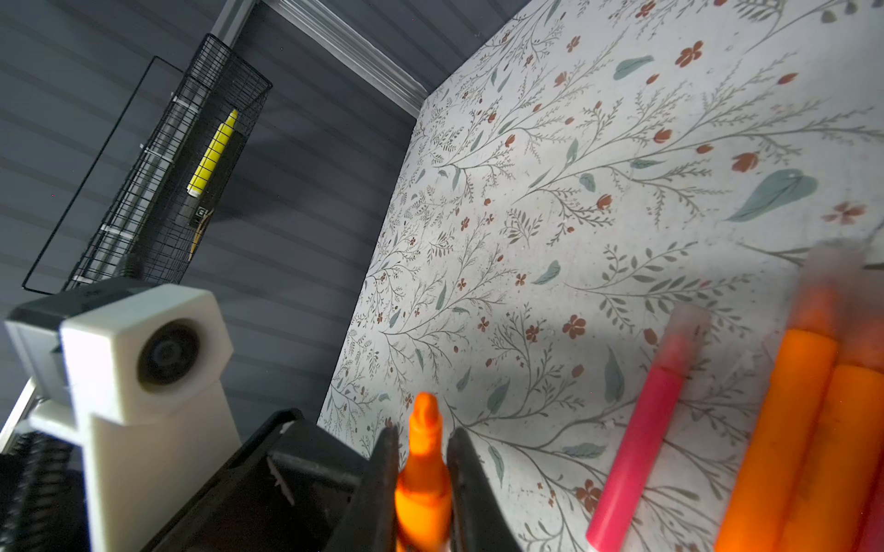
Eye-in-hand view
In gripper terms, how much left/right and up/down until the tool tip points at the orange pen at [753, 522]?
Answer: Right 12.9 centimeters, down 5.0 centimeters
What's the lateral misalignment of the translucent pen cap at [686, 330] relative to the jaws?
Answer: Right 13.5 centimeters
Would the translucent pen cap at [686, 330] remain out ahead of the end effector after it moves 10 centimeters forward?
Answer: No
